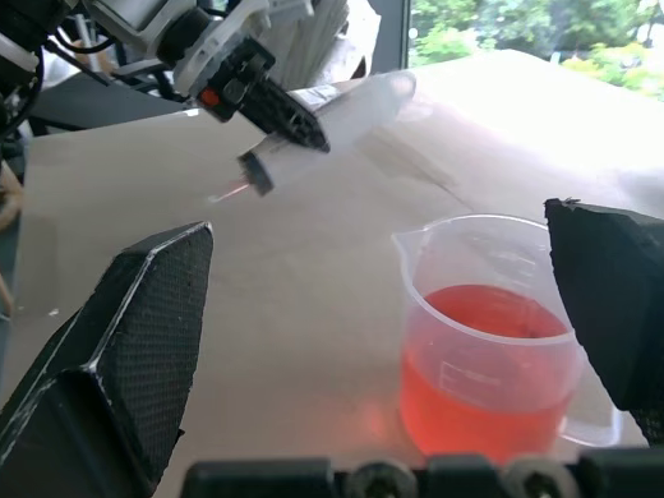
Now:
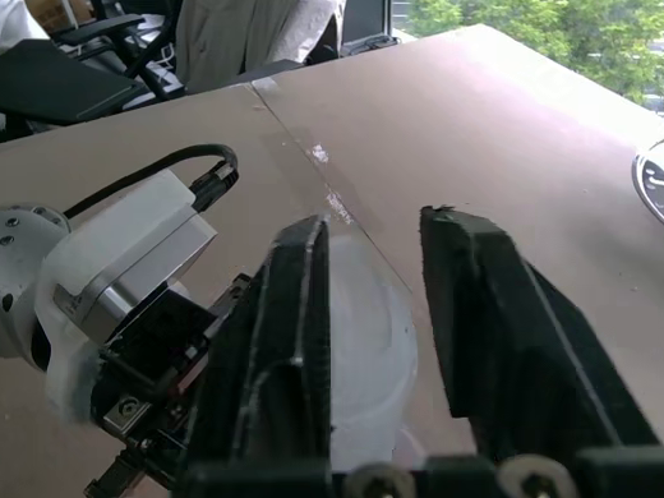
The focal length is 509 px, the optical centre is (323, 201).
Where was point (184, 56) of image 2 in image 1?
hidden
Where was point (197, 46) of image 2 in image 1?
hidden
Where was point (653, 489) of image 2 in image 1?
on the gripper
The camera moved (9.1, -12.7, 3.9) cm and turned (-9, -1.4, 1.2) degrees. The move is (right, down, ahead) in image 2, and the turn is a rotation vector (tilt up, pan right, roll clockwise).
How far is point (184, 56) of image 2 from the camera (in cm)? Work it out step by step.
Same point in image 1: hidden, so can't triangulate
Depth ≈ 117.8 cm
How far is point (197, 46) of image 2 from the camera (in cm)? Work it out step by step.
Same point in image 1: hidden, so can't triangulate
Depth ≈ 114.7 cm
